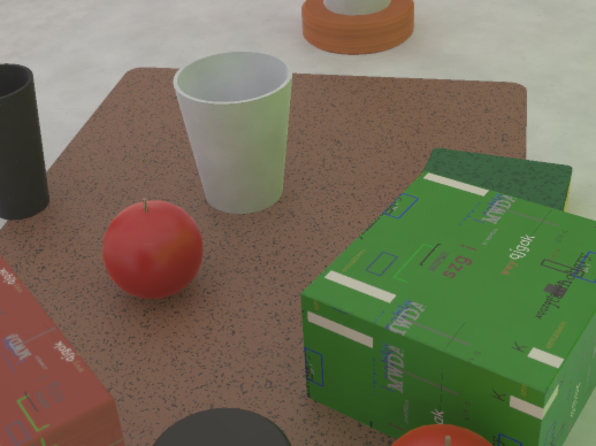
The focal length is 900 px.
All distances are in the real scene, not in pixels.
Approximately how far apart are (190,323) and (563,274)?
9.62 inches

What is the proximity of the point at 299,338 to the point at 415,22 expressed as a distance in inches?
20.32

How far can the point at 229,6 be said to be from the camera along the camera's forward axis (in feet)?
3.497

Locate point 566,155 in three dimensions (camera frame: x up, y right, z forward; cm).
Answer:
(5.6, 22.1, 75.9)

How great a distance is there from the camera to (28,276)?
2.164 ft

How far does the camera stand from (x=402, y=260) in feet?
1.714

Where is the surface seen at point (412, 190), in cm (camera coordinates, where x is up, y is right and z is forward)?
(2.1, 7.3, 58.0)

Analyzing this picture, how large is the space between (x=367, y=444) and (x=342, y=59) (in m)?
0.505

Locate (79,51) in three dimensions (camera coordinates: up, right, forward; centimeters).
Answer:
(19.1, -24.2, 98.5)

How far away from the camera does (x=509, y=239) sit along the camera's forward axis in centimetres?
53.4

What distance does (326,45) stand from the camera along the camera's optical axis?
3.079ft

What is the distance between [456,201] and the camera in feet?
1.861

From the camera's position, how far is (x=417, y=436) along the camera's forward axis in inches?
17.65

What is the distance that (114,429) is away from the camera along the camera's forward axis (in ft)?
0.978

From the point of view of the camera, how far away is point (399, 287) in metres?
0.503
